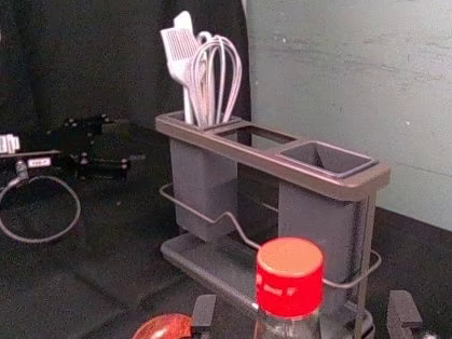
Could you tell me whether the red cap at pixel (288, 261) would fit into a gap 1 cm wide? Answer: nope
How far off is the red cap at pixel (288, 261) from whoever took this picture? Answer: Close to 17.7 cm.
